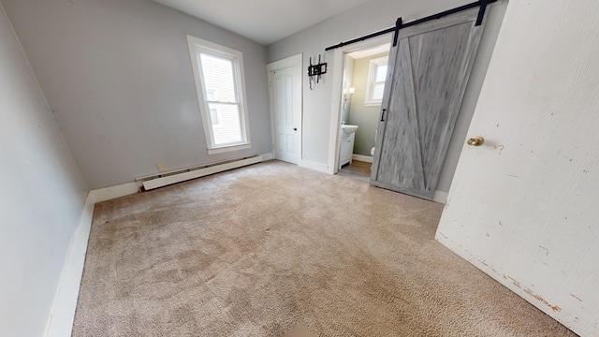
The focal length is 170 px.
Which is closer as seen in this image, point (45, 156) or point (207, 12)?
point (45, 156)

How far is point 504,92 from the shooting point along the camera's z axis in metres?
1.02

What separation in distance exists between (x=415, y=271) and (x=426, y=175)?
1.40 m

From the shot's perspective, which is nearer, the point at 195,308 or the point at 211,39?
the point at 195,308

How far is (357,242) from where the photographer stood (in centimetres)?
144

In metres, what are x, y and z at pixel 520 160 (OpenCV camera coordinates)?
(1.30, -0.05, 0.99)

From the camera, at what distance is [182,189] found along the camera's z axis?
8.03ft

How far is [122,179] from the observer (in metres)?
2.22

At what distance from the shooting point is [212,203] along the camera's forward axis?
2.06 m

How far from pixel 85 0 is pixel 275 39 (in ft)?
7.81

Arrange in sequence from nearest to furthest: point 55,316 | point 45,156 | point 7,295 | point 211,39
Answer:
1. point 7,295
2. point 55,316
3. point 45,156
4. point 211,39

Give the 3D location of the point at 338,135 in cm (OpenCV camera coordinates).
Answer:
(66, -57, 286)

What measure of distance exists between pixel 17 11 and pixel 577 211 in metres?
4.25

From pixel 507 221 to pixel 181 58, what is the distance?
3.86m

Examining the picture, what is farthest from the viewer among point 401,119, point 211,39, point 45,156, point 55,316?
point 211,39

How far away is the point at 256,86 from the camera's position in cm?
341

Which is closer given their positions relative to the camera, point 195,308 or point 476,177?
point 195,308

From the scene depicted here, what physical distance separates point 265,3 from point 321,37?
943 millimetres

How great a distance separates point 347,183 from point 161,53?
3.23m

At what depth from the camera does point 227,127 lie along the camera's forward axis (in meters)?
3.24

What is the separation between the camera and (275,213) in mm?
1857

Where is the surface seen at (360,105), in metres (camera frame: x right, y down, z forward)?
(1.41, -1.45, 3.85)

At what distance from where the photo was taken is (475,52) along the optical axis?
1.64 metres
